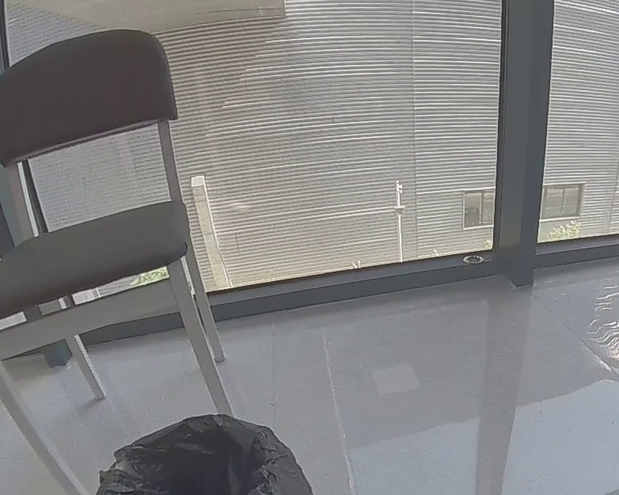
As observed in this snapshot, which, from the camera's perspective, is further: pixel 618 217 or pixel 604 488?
pixel 618 217

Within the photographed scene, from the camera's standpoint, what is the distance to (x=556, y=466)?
0.567 m

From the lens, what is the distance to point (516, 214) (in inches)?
45.14

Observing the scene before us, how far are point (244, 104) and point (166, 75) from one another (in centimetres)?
32.1

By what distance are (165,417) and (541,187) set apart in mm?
1180

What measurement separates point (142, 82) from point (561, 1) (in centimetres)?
119.0

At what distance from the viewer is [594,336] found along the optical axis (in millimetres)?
877

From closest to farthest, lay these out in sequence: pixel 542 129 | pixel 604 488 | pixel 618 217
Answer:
pixel 604 488, pixel 542 129, pixel 618 217

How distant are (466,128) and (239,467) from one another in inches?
44.03

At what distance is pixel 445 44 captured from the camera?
110.8 centimetres

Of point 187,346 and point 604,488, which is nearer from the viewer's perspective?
point 604,488

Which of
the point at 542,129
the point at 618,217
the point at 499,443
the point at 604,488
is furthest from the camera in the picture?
the point at 618,217

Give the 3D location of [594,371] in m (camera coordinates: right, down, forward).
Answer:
(0.655, 0.283, 0.766)

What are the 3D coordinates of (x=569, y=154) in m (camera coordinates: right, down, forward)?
(0.864, -0.353, 1.207)

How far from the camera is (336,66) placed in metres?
1.127

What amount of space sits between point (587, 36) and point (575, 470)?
1.308m

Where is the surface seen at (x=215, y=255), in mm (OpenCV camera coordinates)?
(-288, 21, 1298)

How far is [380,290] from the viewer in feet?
4.179

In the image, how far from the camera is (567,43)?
108.0 cm

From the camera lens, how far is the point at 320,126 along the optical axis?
1.184 m

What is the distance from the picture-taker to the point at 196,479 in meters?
0.520

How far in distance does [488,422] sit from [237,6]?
118.4 cm

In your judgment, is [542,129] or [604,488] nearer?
[604,488]
